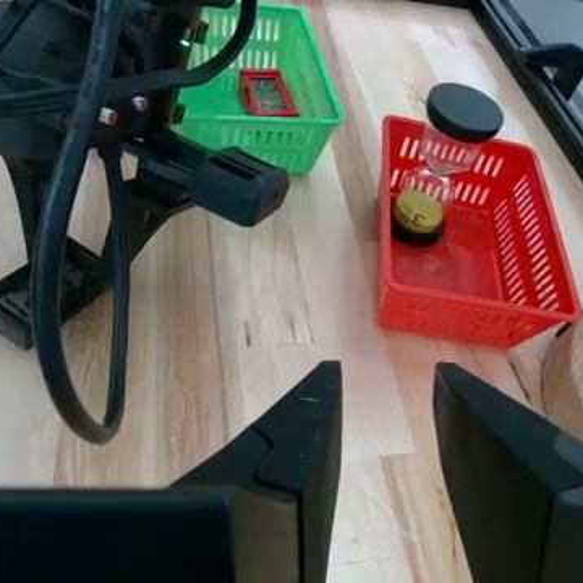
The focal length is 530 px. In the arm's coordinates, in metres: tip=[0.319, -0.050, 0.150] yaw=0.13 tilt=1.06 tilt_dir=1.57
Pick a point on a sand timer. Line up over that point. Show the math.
Sand timer: at (465, 119)
Spot straight below the gripper: (283, 563)
Error right in the image: about 0.076 m
Error up in the image: about 0.212 m
Image right, in the arm's axes = (cos(yaw), sin(yaw)) = (cos(0.13), sin(0.13)) = (0.992, 0.130)
Image up, in the arm's axes = (-sin(yaw), cos(yaw)) = (-0.130, 0.992)
Move = error right * image right + error up * image up = 0.076 * (0.992, 0.130) + 0.212 * (-0.130, 0.992) = (0.048, 0.220) m
Goal = tip + move = (0.319, -0.050) + (0.048, 0.220) = (0.367, 0.170) m
Length of the move = sqrt(0.048^2 + 0.220^2) = 0.225 m
Lined up before the move (within 0.02 m)? 0.225 >= 0.02, so no
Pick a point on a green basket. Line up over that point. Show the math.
Green basket: at (285, 140)
Spot straight below the gripper: (283, 563)
Error right in the image: about -0.021 m
Error up in the image: about 0.250 m
Image right, in the arm's axes = (cos(yaw), sin(yaw)) = (cos(0.13), sin(0.13)) = (0.992, 0.130)
Image up, in the arm's axes = (-sin(yaw), cos(yaw)) = (-0.130, 0.992)
Move = error right * image right + error up * image up = -0.021 * (0.992, 0.130) + 0.250 * (-0.130, 0.992) = (-0.053, 0.245) m
Goal = tip + move = (0.319, -0.050) + (-0.053, 0.245) = (0.266, 0.195) m
Length of the move = sqrt((-0.053)^2 + 0.245^2) = 0.251 m
Lined up before the move (within 0.02 m)? 0.251 >= 0.02, so no
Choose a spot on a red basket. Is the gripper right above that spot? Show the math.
Red basket: at (455, 277)
Spot straight below the gripper: (283, 563)
Error right in the image: about 0.107 m
Error up in the image: about 0.183 m
Image right, in the arm's axes = (cos(yaw), sin(yaw)) = (cos(0.13), sin(0.13)) = (0.992, 0.130)
Image up, in the arm's axes = (-sin(yaw), cos(yaw)) = (-0.130, 0.992)
Move = error right * image right + error up * image up = 0.107 * (0.992, 0.130) + 0.183 * (-0.130, 0.992) = (0.082, 0.195) m
Goal = tip + move = (0.319, -0.050) + (0.082, 0.195) = (0.401, 0.145) m
Length of the move = sqrt(0.082^2 + 0.195^2) = 0.212 m
Lined up (within 0.02 m)? 0.212 >= 0.02, so no
